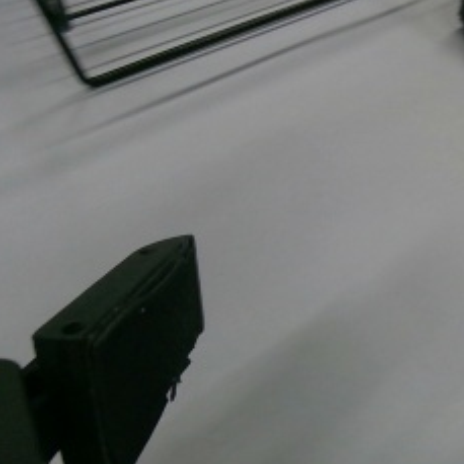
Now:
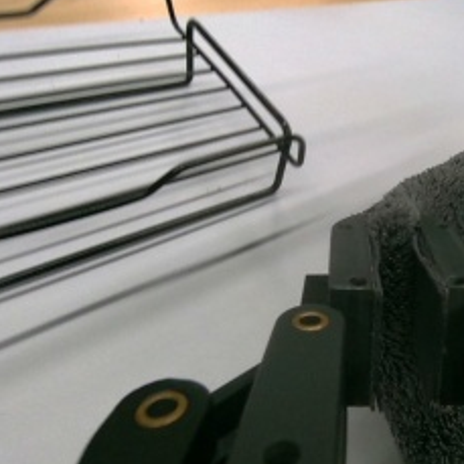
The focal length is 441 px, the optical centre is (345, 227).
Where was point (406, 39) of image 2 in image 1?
out of view
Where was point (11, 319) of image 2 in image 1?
[233, 58]
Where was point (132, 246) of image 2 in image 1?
[302, 14]
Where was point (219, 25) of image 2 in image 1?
out of view
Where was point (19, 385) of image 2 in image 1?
[255, 92]
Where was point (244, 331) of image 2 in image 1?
[407, 60]
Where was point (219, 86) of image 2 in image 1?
out of view
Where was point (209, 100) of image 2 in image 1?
out of view
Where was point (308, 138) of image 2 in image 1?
out of view
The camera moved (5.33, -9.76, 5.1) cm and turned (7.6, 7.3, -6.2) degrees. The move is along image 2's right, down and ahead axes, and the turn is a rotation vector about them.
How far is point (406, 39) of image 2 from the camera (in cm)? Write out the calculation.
Match in image 1: out of view, so can't triangulate
Estimated depth ≈ 41.3 cm
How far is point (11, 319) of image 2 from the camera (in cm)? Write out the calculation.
Match in image 1: (233, 58)
Lens distortion: small
Without the rotation = (233, 58) rotated by (-7.6, -7.3, 6.2) degrees = (193, 103)
Disparity in y = 103 - 319 = -216 px
Pixels from centre = 103 - 227 = -124 px
Depth = (focal length · move down - pixels from centre · move ahead) / disparity = (441 · (-9.76) - (-124) · 5.1) / (-216) = (-4304.16 - (-632.4)) / (-216) = -3671.76 / (-216) = 17.0 cm
